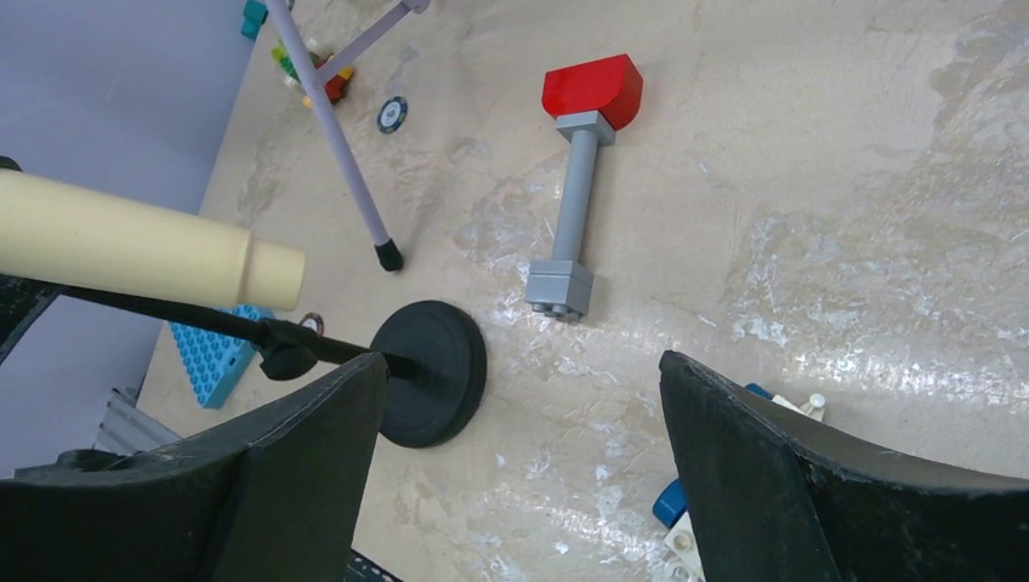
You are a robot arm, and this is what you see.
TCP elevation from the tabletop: 7.4 in
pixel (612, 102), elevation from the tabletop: 1.1 in
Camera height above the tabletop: 12.3 in
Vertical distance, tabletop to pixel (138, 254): 9.7 in
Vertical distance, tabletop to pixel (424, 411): 0.8 in
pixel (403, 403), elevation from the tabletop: 0.8 in
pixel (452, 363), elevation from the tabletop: 0.7 in
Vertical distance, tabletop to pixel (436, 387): 0.8 in
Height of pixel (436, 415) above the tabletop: 0.7 in
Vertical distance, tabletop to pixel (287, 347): 5.5 in
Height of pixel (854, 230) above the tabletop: 0.0 in
